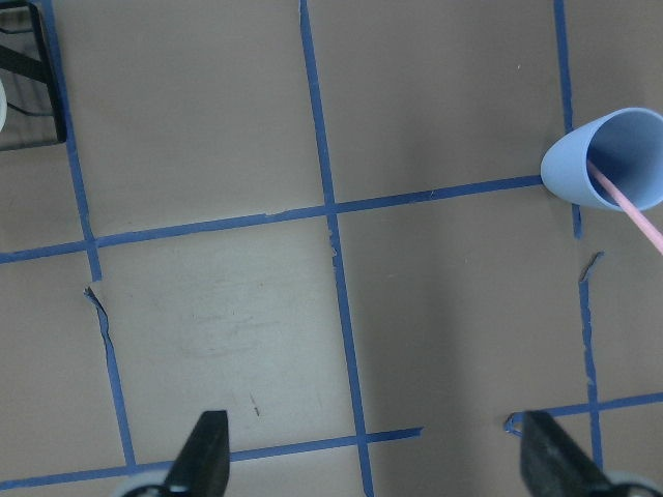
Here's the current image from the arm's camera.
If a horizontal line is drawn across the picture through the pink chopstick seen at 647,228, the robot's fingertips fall below it.
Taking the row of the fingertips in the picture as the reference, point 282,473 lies below it.
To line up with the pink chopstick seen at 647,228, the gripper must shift right.
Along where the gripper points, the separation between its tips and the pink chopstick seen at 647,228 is 8 in.
